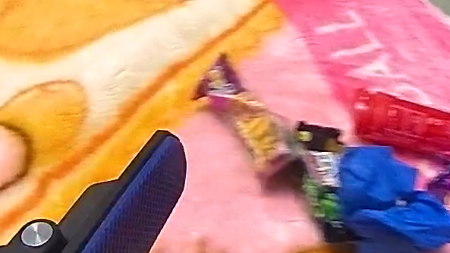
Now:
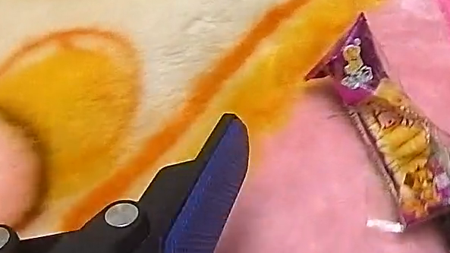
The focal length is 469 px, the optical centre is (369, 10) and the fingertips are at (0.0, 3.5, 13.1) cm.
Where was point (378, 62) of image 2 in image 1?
[238, 82]
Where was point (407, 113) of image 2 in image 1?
[255, 108]
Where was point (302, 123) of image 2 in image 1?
[193, 127]
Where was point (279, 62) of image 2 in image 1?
[179, 93]
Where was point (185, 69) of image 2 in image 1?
[115, 98]
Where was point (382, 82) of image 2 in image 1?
[242, 93]
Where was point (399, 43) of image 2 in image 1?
[268, 77]
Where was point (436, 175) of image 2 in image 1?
[276, 144]
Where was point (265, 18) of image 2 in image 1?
[168, 68]
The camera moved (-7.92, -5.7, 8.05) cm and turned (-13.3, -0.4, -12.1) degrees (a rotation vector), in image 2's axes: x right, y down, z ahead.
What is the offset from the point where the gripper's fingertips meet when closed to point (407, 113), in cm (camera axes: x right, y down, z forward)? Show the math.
Same point in image 1: (255, 108)
Lens distortion: small
Without the rotation = (255, 108) rotated by (13.3, 0.4, 12.1) degrees = (254, -27)
Parallax in x = 254 - 407 = -153 px
Pixels from centre = 254 - 369 = -115 px
Depth = (focal length * move right - pixels from centre * move ahead) / parallax = (469 * (-7.92) - (-115) * 8.05) / (-153) = (-3714.48 - (-925.75)) / (-153) = -2788.73 / (-153) = 18.2 cm
Right of the camera = (x - centre x) * depth / focal length = (407 - 369) * 18.2 / 469 = 1.5 cm
Down from the camera = (y - centre y) * depth / focal length = (113 - 10) * 18.2 / 469 = 4.0 cm
Offset = (right, down, depth) - fingertips = (1.5, 4.0, 18.2) - (0.0, 3.5, 13.1) = (1.5, 0.5, 5.1) cm
If I closed now, would that point be between the fingertips? no
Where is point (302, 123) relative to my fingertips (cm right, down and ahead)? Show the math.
Same point in image 1: (193, 127)
Lens distortion: large, but it has little effect on this depth
Without the rotation = (193, 127) rotated by (13.3, 0.4, 12.1) degrees = (192, -21)
Parallax in y = -21 - 123 = -144 px
Pixels from centre = -21 - 10 = -31 px
Depth = (focal length * move down - pixels from centre * move ahead) / parallax = (469 * (-5.7) - (-31) * 8.05) / (-144) = (-2673.3 - (-249.55)) / (-144) = -2423.75 / (-144) = 16.8 cm
Right of the camera ≈ -2.5 cm
Down from the camera ≈ 4.2 cm
Offset = (right, down, depth) - fingertips = (-2.5, 4.2, 16.8) - (0.0, 3.5, 13.1) = (-2.5, 0.7, 3.7) cm
If I closed now, would that point be between the fingertips? no
